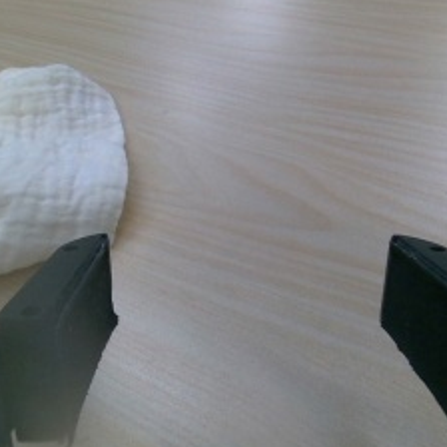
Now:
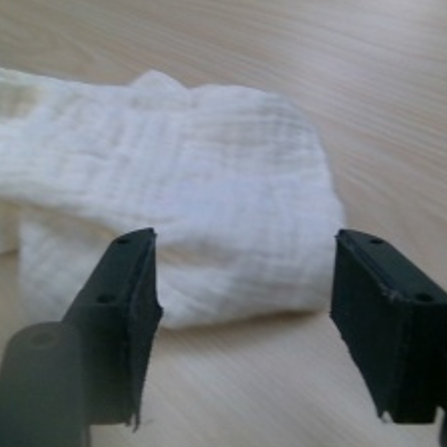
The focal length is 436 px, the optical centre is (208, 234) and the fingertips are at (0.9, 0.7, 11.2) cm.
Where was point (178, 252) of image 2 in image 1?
out of view
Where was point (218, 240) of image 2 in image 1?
out of view
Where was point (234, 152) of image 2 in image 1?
[27, 122]
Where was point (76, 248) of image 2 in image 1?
out of view
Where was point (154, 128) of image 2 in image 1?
out of view
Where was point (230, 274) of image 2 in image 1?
[4, 220]
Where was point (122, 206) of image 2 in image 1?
out of view
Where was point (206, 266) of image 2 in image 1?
out of view
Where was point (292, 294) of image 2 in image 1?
[73, 231]
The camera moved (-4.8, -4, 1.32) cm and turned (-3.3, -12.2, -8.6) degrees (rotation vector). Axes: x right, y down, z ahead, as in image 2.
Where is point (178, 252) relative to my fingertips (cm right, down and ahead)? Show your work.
Same point in image 1: out of view, so can't triangulate
Depth ~ 16.7 cm
Right of the camera = (x - centre x) * depth / focal length = (178 - 208) * 16.7 / 436 = -1.1 cm
Down from the camera = (y - centre y) * depth / focal length = (252 - 234) * 16.7 / 436 = 0.7 cm
From the fingertips = (right, down, depth) - fingertips = (-1.1, 0.7, 16.7) - (0.9, 0.7, 11.2) = (-2.0, 0.0, 5.5) cm
If I closed now, would that point be between the fingertips? no
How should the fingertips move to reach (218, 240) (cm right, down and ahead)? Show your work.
Same point in image 1: out of view, so can't triangulate
Depth ~ 16.4 cm
Right of the camera = (x - centre x) * depth / focal length = (218 - 208) * 16.4 / 436 = 0.4 cm
Down from the camera = (y - centre y) * depth / focal length = (240 - 234) * 16.4 / 436 = 0.2 cm
From the fingertips = (right, down, depth) - fingertips = (0.4, 0.2, 16.4) - (0.9, 0.7, 11.2) = (-0.5, -0.5, 5.2) cm
If I closed now, would that point be between the fingertips? no
